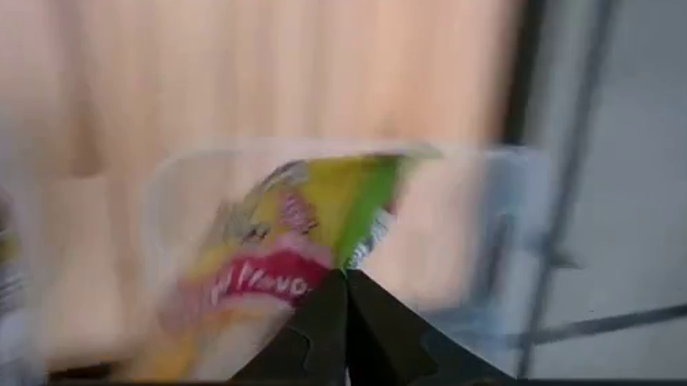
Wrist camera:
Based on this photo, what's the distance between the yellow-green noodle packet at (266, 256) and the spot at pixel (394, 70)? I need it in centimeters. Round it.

About 20 cm

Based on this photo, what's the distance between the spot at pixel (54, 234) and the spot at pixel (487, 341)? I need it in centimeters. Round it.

About 31 cm

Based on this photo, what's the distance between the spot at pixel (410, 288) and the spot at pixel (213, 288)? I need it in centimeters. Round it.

About 23 cm

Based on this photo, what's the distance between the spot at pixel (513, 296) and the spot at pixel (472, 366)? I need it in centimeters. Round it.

About 33 cm

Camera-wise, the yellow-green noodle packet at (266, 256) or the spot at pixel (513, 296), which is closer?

The yellow-green noodle packet at (266, 256)

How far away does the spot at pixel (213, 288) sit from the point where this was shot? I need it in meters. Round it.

About 0.11 m

